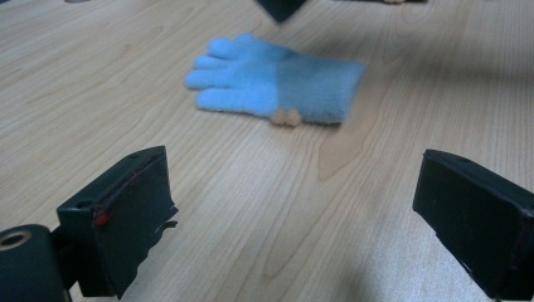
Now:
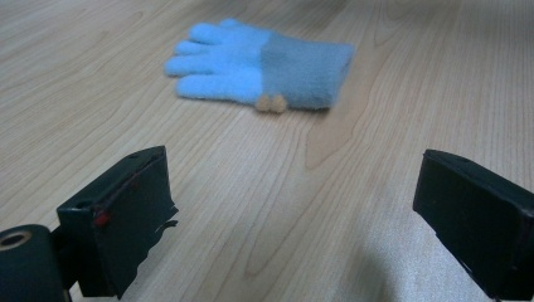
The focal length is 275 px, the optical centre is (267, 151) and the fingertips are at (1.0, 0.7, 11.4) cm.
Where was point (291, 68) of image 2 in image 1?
[305, 84]
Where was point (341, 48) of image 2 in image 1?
[353, 66]
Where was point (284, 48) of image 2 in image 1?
[298, 65]
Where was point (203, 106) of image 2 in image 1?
[221, 118]
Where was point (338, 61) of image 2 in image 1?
[349, 79]
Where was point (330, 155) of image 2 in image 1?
[342, 167]
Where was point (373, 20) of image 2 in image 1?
[382, 38]
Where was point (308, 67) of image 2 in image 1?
[321, 84]
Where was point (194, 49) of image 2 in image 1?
[213, 64]
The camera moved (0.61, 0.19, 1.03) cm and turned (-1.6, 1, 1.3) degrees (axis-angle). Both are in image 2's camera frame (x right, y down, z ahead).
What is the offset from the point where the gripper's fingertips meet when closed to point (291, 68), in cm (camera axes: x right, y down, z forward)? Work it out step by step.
In image 1: (305, 84)
Lens distortion: small
Without the rotation = (305, 84) rotated by (1.6, -1, -1.3) degrees = (299, 75)
Parallax in x = 299 - 291 = 8 px, too small to triangulate
Depth by eye ~ 16.8 cm
Right of the camera = (x - centre x) * depth / focal length = (291 - 267) * 16.8 / 275 = 1.5 cm
Down from the camera = (y - centre y) * depth / focal length = (68 - 151) * 16.8 / 275 = -5.1 cm
From the fingertips = (right, down, depth) - fingertips = (1.5, -5.1, 16.8) - (1.0, 0.7, 11.4) = (0.5, -5.8, 5.4) cm
Between the fingers? no
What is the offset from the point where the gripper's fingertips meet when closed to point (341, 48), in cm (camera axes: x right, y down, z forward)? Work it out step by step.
In image 1: (353, 66)
Lens distortion: small
Without the rotation = (353, 66) rotated by (1.6, -1, -1.3) degrees = (346, 56)
Parallax in y = 56 - 48 = 8 px, too small to triangulate
Depth by eye ~ 17.4 cm
Right of the camera = (x - centre x) * depth / focal length = (341 - 267) * 17.4 / 275 = 4.7 cm
Down from the camera = (y - centre y) * depth / focal length = (48 - 151) * 17.4 / 275 = -6.5 cm
From the fingertips = (right, down, depth) - fingertips = (4.7, -6.5, 17.4) - (1.0, 0.7, 11.4) = (3.7, -7.2, 6.0) cm
Between the fingers? no
